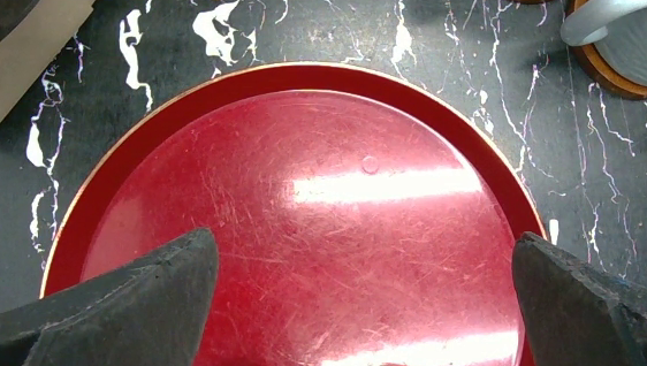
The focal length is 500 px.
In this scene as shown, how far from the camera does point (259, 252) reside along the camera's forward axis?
31.6 centimetres

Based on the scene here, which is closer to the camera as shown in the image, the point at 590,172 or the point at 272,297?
the point at 272,297

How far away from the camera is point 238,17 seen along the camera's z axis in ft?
1.105

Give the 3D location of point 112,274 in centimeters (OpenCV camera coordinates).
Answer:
(-4.4, 1.9, 11.0)

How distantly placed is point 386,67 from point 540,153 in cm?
12.5

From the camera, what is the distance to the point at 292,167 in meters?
0.323

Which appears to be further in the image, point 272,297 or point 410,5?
point 410,5

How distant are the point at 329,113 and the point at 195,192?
0.324 ft

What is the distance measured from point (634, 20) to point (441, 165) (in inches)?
6.02

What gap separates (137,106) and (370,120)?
0.148m

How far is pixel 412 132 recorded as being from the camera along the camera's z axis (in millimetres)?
330

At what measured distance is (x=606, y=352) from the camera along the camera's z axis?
0.086 metres

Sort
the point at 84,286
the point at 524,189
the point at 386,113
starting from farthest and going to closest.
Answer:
1. the point at 386,113
2. the point at 524,189
3. the point at 84,286

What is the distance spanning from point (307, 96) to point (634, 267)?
26.0 centimetres

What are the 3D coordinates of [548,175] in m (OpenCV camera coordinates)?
(0.159, -0.005, 0.339)

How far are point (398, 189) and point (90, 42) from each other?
0.218 meters

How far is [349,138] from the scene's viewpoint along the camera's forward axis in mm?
328

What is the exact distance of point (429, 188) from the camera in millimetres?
327

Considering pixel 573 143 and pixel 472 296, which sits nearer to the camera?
pixel 472 296

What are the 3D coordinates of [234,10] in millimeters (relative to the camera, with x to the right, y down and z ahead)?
(-58, -114, 337)

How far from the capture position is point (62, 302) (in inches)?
3.71

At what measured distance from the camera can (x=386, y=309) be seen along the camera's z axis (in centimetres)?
31.6

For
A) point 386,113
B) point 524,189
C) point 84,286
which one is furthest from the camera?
point 386,113
